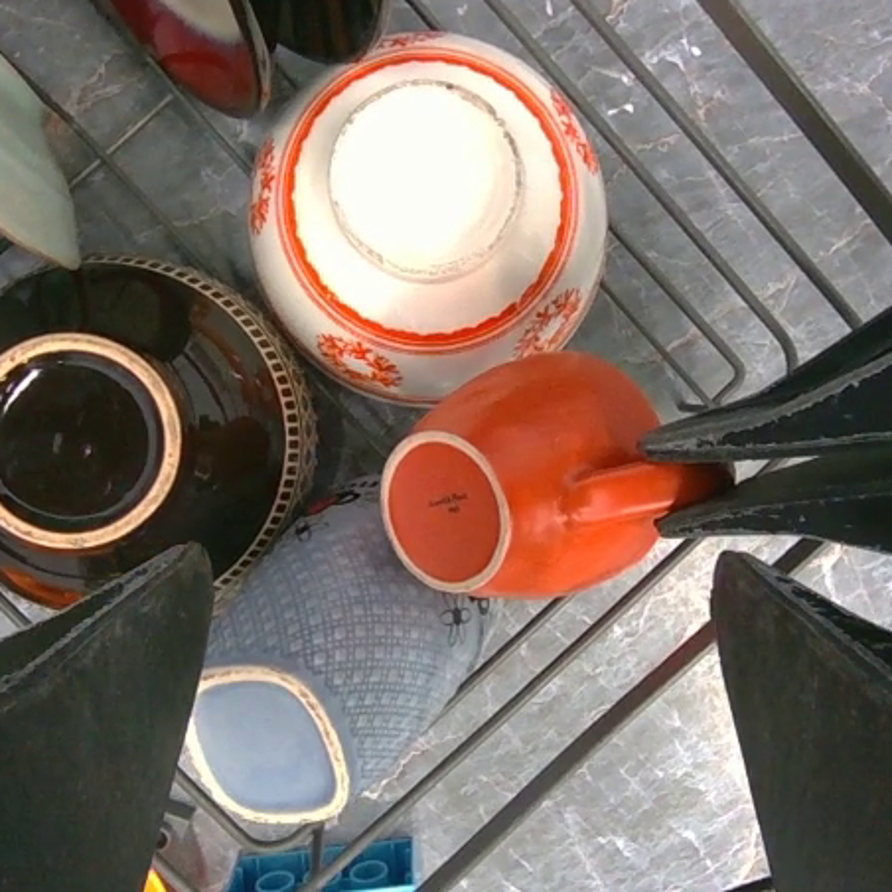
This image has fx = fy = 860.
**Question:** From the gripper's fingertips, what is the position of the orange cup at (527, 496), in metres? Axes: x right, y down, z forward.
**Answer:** (0.013, -0.012, 0.034)

